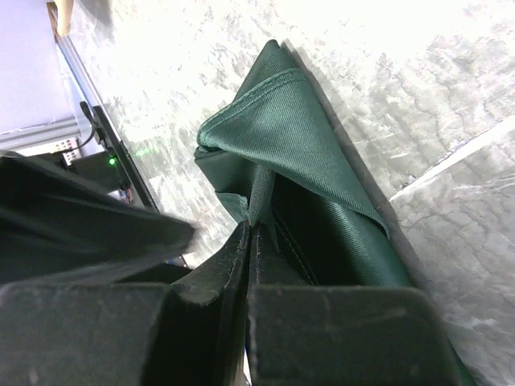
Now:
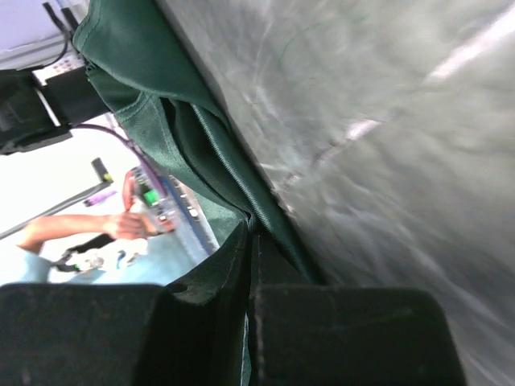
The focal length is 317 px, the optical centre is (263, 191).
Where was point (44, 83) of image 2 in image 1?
[69, 163]
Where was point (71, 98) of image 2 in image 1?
[93, 177]
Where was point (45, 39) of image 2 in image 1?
[55, 122]
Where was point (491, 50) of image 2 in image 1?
[407, 192]
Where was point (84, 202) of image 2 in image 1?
hidden
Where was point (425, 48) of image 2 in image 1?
[386, 187]
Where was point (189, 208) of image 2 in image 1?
hidden
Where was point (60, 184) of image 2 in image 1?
hidden
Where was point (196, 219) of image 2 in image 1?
hidden
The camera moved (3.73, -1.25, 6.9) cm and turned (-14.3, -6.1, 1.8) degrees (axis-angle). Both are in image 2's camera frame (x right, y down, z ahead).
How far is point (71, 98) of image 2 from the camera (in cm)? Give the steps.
In image 1: (93, 177)
Lens distortion: small
With the camera's turn undone = (93, 177) rotated by (14.3, 6.1, -1.8) degrees = (127, 103)
Disparity in x = 127 − 71 = 56 px
Pixels from centre = 127 − 263 = -136 px
Depth = (focal length × move right − pixels from centre × move ahead) ÷ disparity = (317 × 3.73 − (-136) × 6.9) ÷ 56 = (1182.41 − (-938.4)) ÷ 56 = 2120.81 ÷ 56 = 37.9 cm
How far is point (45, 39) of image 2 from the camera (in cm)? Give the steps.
In image 1: (55, 122)
Lens distortion: small
With the camera's turn undone = (55, 122) rotated by (14.3, 6.1, -1.8) degrees = (82, 47)
Disparity in x = 82 − 45 = 37 px
Pixels from centre = 82 − 263 = -181 px
Depth = (focal length × move right − pixels from centre × move ahead) ÷ disparity = (317 × 3.73 − (-181) × 6.9) ÷ 37 = (1182.41 − (-1248.9)) ÷ 37 = 2431.31 ÷ 37 = 65.7 cm
